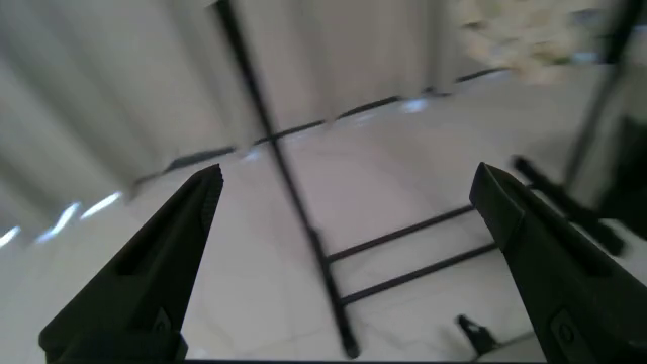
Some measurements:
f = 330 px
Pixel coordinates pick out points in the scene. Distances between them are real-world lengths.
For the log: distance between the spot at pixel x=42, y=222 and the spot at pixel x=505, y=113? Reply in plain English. Straight-line distance, the spot at pixel x=42, y=222 to the spot at pixel x=505, y=113: 1.94m.
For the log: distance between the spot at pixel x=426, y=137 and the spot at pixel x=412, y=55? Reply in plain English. Straight-line distance, the spot at pixel x=426, y=137 to the spot at pixel x=412, y=55: 0.37m.
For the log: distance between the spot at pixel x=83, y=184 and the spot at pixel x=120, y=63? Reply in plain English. Straight-line distance, the spot at pixel x=83, y=184 to the spot at pixel x=120, y=63: 0.53m.
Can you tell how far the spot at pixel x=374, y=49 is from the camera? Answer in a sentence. The spot at pixel x=374, y=49 has a depth from the camera of 1.40m.
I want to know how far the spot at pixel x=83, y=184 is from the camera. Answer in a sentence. From the viewpoint of this photo, the spot at pixel x=83, y=184 is 1.34m away.
